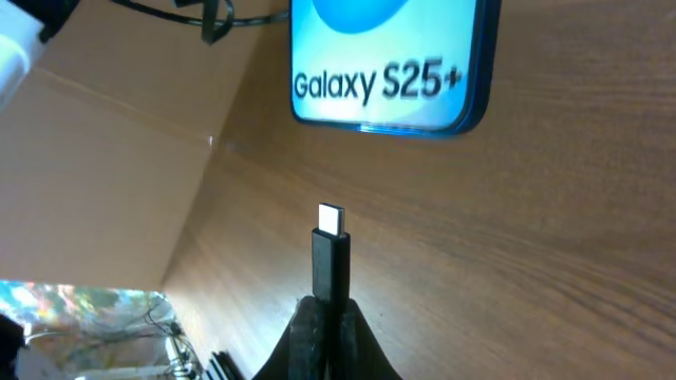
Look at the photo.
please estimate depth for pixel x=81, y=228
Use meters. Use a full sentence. Pixel x=81, y=228 lies at roughly 0.725 m from the camera.
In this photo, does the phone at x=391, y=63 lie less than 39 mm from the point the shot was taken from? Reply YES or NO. NO.
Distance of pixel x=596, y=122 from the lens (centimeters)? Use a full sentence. Along the camera's viewing axis, pixel x=596, y=122 is 29.3 cm out.
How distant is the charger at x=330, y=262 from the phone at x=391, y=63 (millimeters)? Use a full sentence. Taking depth into account, the phone at x=391, y=63 and the charger at x=330, y=262 are 55 mm apart.
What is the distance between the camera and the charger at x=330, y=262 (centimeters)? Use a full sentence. In this image, the depth of the charger at x=330, y=262 is roughly 8.9 cm.
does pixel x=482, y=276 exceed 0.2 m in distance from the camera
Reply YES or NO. YES.
